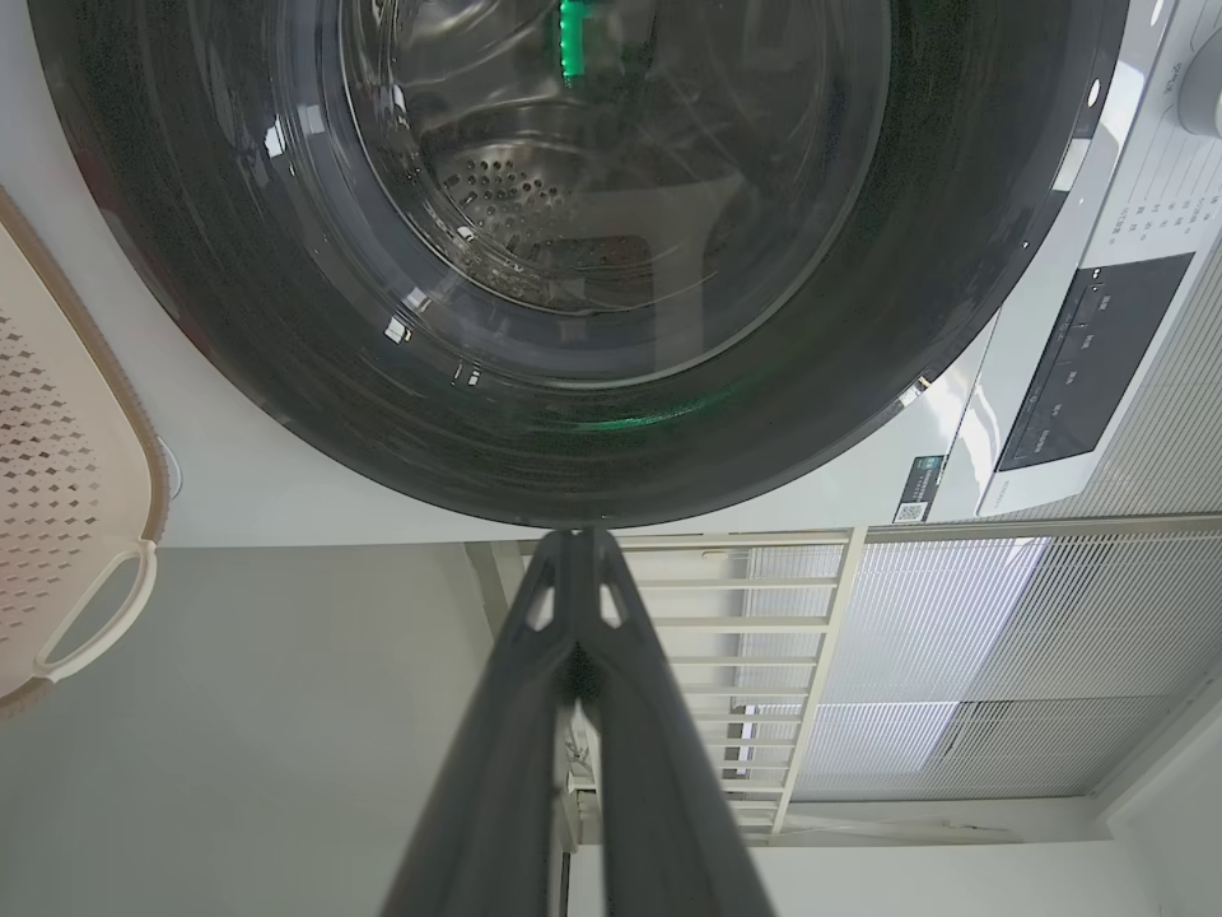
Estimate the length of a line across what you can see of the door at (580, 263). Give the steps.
Real size ≈ 48.9 cm
Opposite edges: (133, 263), (1027, 263)
Apparent size = 1027 − 133 = 894 px
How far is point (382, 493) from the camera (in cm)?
51.1
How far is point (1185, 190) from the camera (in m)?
0.34
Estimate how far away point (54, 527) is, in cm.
45.0
